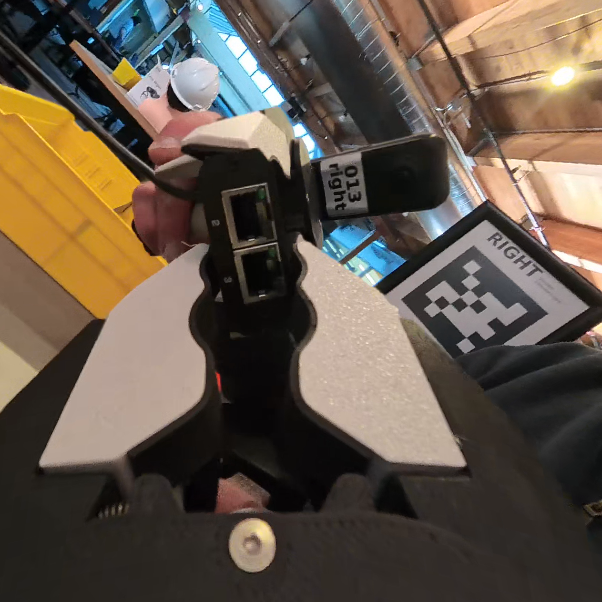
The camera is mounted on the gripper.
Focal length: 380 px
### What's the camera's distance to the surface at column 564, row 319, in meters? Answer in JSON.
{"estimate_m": 0.637}

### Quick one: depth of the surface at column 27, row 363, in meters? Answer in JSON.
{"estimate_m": 0.278}

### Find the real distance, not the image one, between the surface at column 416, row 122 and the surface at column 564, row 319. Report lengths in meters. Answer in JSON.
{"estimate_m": 3.935}

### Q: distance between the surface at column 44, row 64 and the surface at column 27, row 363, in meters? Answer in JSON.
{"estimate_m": 5.931}

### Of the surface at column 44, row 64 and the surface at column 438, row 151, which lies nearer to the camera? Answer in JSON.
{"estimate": "surface at column 438, row 151"}

